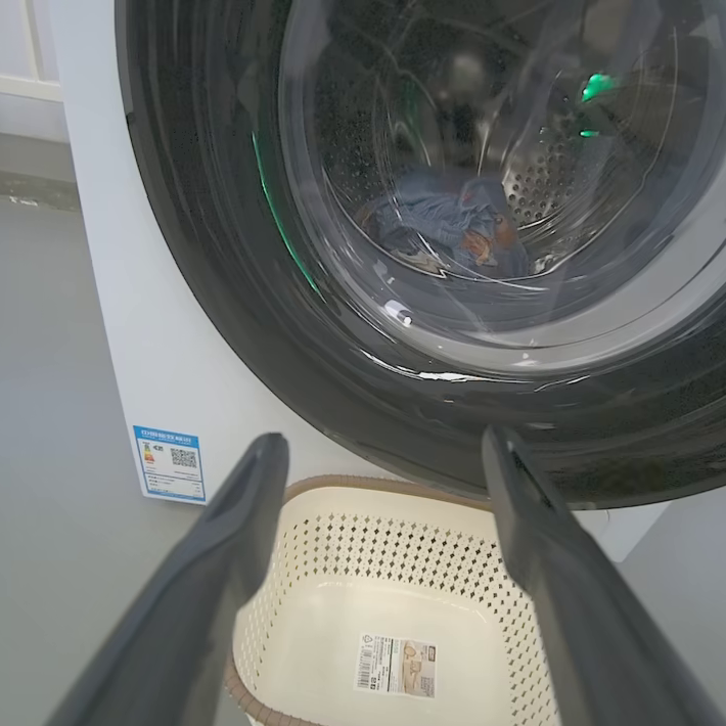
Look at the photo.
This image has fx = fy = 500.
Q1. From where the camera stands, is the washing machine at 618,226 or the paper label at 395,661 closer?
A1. Between the paper label at 395,661 and the washing machine at 618,226, the nearer to the camera turns out to be the washing machine.

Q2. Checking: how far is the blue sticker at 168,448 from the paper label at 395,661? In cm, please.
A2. The actual distance between the blue sticker at 168,448 and the paper label at 395,661 is close to 29.5 centimeters.

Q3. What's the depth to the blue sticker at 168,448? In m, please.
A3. Seen from the camera, the blue sticker at 168,448 lies at a depth of 0.483 meters.

